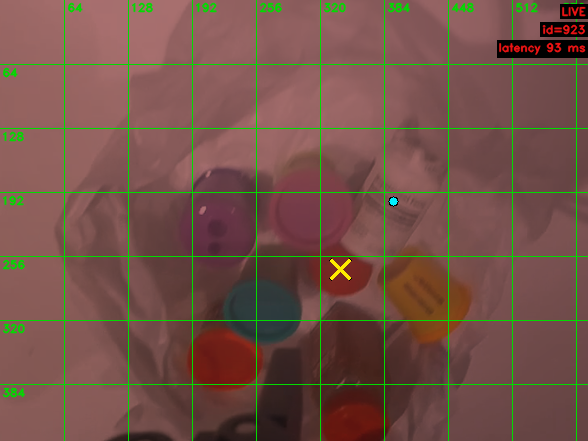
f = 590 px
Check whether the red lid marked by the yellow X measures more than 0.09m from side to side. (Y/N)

N.

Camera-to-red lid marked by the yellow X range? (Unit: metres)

0.394m.

